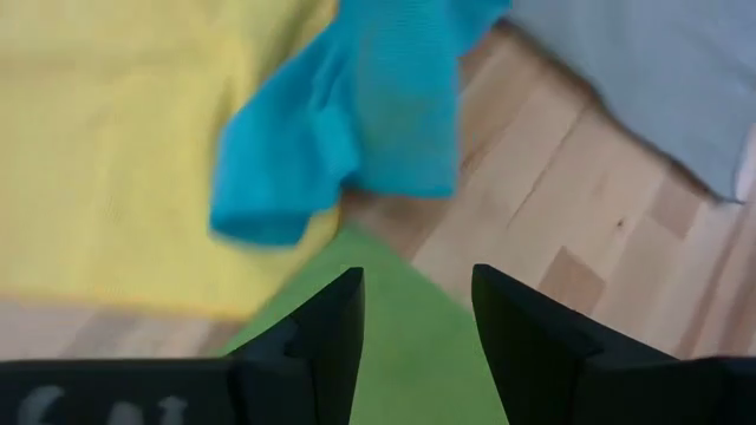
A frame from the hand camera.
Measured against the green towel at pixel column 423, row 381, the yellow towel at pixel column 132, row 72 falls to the left in the image.
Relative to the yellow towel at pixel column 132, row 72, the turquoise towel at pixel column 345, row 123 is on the right in the image.
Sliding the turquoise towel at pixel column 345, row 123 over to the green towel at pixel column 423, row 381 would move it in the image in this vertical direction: down.
